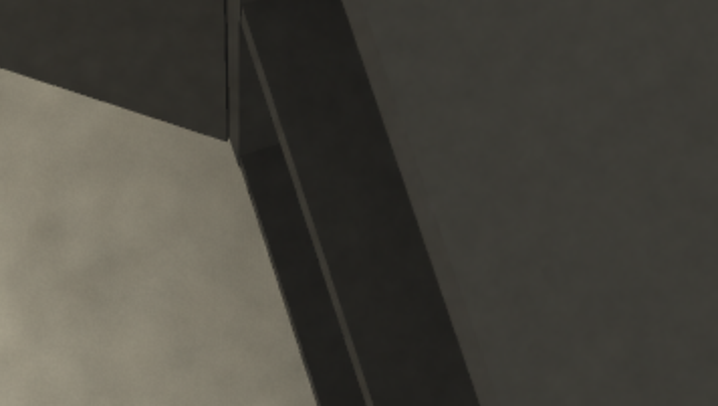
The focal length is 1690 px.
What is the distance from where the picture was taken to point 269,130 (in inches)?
21.05

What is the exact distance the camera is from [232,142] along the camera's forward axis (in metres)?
0.562

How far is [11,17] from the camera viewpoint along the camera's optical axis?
501 mm

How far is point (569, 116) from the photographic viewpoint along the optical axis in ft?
0.770

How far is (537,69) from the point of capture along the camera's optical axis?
23.6cm

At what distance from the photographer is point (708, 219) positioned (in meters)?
0.233

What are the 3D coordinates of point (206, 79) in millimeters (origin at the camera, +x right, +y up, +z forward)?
(-45, 36, 500)

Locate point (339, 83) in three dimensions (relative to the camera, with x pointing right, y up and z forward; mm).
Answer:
(-5, 28, 399)

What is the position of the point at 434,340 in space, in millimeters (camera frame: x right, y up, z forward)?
(17, -31, 388)

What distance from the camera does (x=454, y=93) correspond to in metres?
0.234

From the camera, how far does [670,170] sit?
9.22 inches

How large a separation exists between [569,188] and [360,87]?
17.0 centimetres

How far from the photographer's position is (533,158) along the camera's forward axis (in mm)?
233
